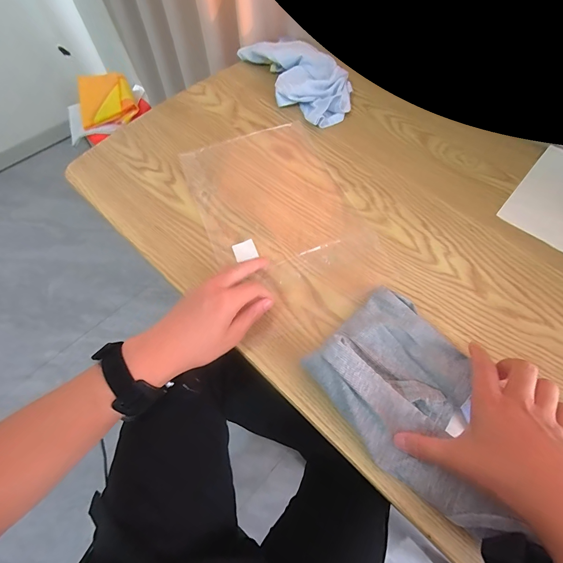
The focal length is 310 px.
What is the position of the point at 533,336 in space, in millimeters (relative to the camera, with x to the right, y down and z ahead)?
(301, 66, 368)

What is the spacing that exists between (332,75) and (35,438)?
0.68 meters

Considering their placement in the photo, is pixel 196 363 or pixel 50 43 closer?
pixel 196 363

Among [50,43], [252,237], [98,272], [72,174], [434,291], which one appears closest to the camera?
[434,291]

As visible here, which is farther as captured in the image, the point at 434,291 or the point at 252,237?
the point at 252,237

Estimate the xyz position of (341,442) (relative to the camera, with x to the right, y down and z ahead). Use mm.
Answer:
(62, 166, 318)

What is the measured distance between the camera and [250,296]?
0.33 m

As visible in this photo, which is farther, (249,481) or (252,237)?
(249,481)

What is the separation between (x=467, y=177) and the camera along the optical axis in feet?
1.64

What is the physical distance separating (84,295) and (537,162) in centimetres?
142.1

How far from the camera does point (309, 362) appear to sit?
309mm

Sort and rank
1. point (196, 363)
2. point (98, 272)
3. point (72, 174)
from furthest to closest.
point (98, 272)
point (72, 174)
point (196, 363)

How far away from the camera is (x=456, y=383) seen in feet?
1.07

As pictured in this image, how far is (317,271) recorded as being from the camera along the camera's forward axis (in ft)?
1.35

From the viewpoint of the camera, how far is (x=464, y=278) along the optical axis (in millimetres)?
406

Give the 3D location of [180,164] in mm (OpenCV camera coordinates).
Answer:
(-167, -193, 509)

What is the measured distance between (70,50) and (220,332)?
8.293 feet

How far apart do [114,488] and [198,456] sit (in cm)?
12.6

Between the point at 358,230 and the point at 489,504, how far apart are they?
324 mm

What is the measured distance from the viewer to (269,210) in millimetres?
460

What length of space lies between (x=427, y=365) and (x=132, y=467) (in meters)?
0.43

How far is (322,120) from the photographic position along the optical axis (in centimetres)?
54.9

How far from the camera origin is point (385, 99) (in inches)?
23.20
